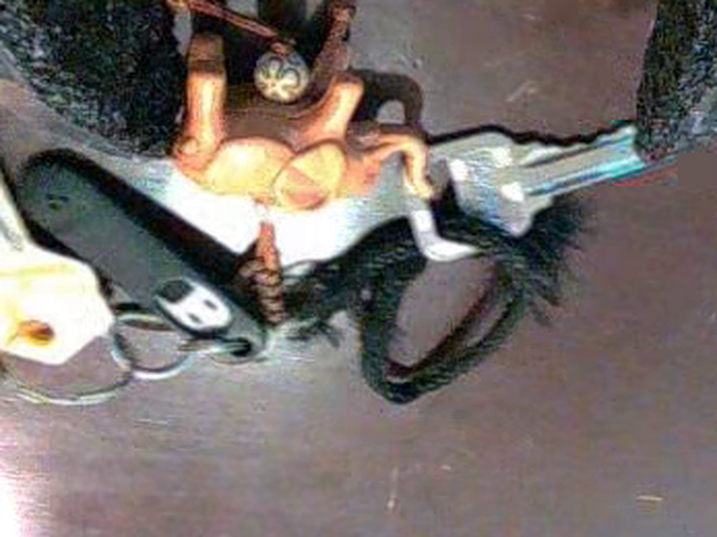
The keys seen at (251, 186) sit 4.5 inches from the camera.
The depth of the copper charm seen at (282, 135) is 4.3 inches.
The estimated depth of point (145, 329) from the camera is 5.4 inches.
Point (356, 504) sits 6.5 inches from the camera.
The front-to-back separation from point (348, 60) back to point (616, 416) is 1.7 inches.
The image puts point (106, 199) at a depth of 4.9 inches.
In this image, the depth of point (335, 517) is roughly 6.6 inches.
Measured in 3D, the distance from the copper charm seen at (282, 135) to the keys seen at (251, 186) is 0.3 inches.
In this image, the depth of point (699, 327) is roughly 5.8 inches.
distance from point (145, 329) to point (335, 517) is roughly 2.2 inches
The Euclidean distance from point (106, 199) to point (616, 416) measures 3.9 inches.
